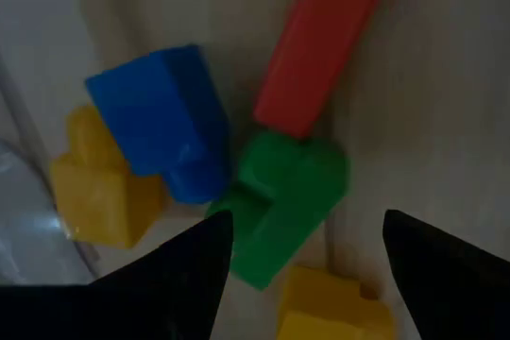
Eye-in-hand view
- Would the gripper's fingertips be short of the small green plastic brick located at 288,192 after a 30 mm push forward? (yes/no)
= No
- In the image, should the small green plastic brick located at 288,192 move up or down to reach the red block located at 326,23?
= up
